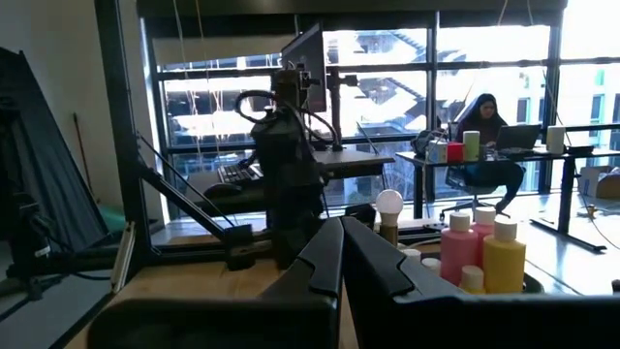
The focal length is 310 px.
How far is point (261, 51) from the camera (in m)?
3.401
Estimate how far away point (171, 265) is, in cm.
70.4
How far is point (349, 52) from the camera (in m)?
3.490
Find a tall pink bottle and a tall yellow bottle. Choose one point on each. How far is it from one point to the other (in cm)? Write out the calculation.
Tall pink bottle: at (459, 237), depth ≈ 43.8 cm
Tall yellow bottle: at (505, 250), depth ≈ 40.0 cm
Offset in the image plane ≈ 4.3 cm
Depth offset = 43.8 − 40.0 = 3.8 cm
Distance = √(offset in the image plane² + depth offset²) = √(4.3² + 3.8²) = 5.7 cm
